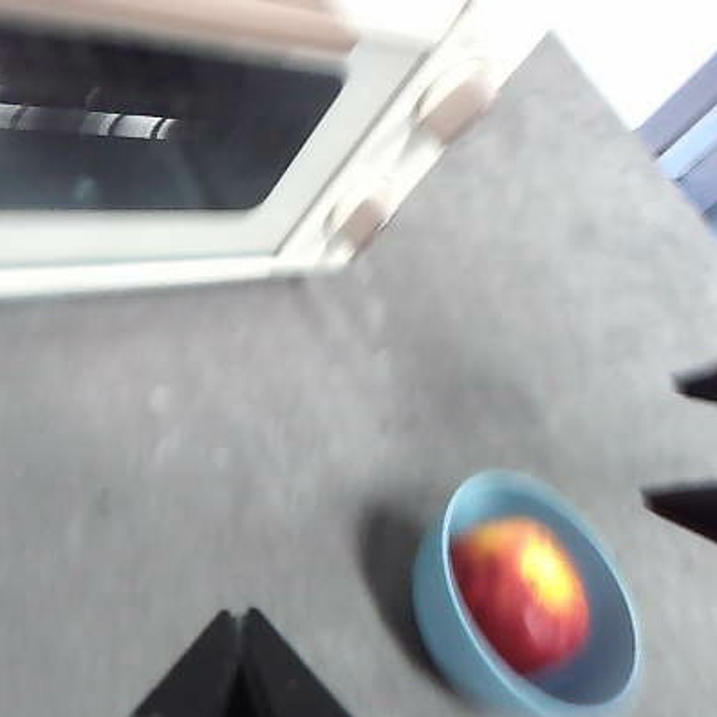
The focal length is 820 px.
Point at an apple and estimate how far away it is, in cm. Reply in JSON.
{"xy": [519, 589], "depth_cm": 38.2}
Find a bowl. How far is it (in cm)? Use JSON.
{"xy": [446, 604], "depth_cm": 37.8}
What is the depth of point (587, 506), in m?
0.557
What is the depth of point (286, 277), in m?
0.529
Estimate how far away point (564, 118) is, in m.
0.916
